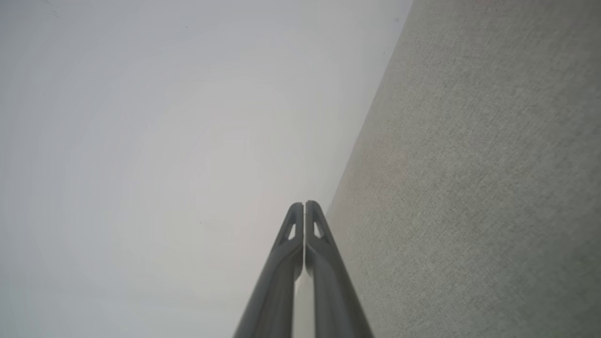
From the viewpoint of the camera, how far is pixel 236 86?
0.50 metres

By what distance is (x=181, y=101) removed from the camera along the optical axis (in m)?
0.49

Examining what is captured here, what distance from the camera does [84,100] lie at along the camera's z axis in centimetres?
46.0

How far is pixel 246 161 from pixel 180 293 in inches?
20.09

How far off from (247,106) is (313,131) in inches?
6.34

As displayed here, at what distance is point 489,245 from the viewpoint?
0.14 metres

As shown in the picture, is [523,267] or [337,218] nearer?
[523,267]

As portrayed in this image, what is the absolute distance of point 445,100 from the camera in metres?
0.20

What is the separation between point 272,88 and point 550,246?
48.8 cm

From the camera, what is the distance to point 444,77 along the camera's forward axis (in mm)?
213

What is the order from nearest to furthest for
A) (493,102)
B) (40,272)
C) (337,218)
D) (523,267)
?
(523,267) < (493,102) < (337,218) < (40,272)

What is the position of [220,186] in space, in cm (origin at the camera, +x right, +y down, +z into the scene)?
(-19.8, 4.9, 58.7)

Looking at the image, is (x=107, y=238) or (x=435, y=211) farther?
(x=107, y=238)

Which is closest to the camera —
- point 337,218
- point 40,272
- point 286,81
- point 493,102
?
point 493,102

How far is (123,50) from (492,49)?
1.832 ft

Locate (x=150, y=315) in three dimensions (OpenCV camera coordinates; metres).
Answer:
(-0.495, 0.491, 0.752)

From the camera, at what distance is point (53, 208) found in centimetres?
56.0

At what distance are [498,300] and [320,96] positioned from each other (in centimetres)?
47.0

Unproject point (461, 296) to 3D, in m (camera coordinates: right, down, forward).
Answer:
(0.110, 0.089, 0.155)

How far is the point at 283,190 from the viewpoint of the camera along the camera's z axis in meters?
0.61

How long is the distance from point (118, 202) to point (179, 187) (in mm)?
162

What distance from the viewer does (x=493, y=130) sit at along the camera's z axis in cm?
15.5
